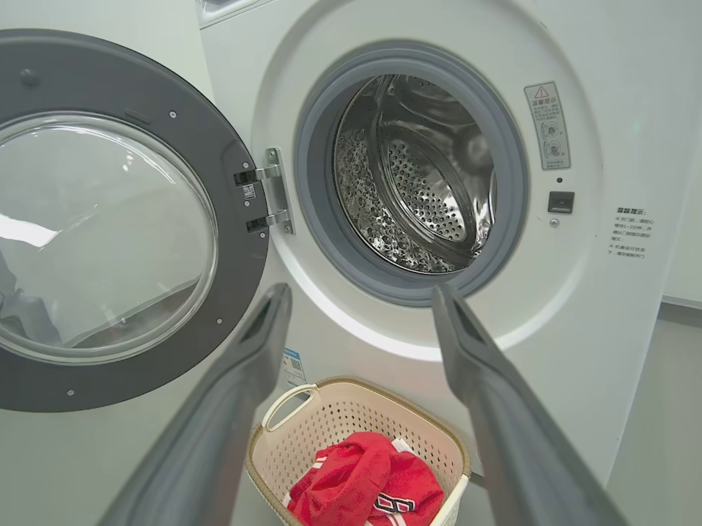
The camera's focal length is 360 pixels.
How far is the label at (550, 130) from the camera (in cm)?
32.7
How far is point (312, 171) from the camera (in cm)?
55.0
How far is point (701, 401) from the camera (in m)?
0.667
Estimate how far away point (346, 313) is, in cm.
61.4
